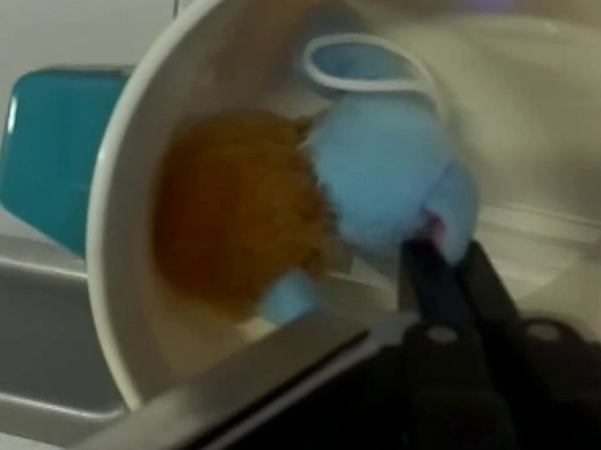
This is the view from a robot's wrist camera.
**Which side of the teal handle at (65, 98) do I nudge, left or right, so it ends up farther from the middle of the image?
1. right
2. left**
1

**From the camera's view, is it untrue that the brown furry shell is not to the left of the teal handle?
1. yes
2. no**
2

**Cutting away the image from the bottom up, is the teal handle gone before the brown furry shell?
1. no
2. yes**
1

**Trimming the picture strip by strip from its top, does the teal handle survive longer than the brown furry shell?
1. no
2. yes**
1

